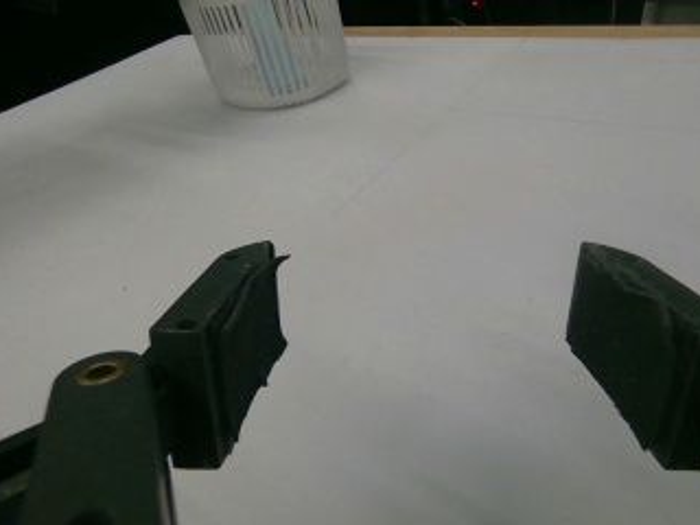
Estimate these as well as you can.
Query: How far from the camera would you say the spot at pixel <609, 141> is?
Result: 257 millimeters.
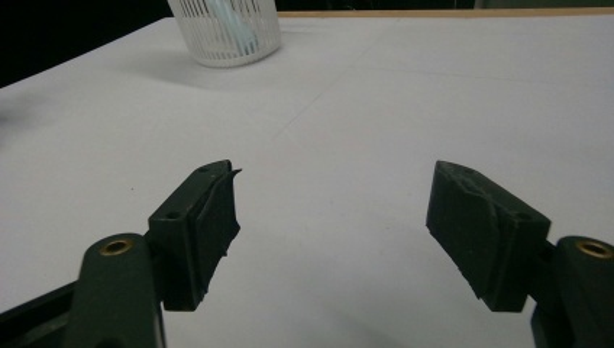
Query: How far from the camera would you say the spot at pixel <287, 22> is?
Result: 477 millimeters.
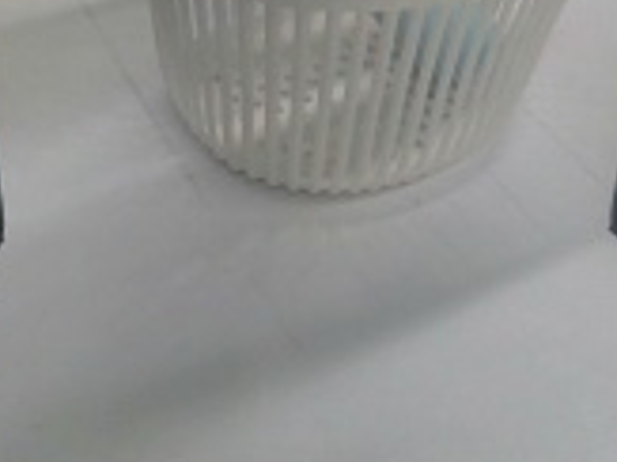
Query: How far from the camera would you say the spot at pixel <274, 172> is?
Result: 256 millimeters.
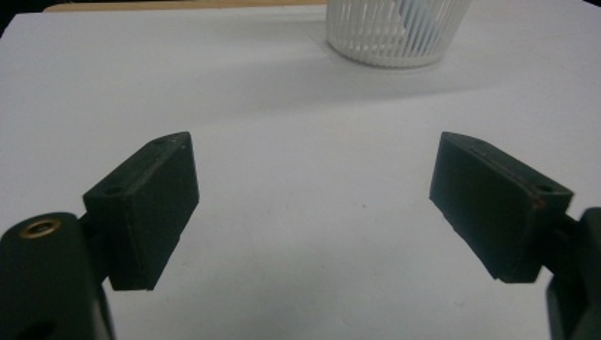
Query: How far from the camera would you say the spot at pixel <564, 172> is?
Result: 206 millimeters.
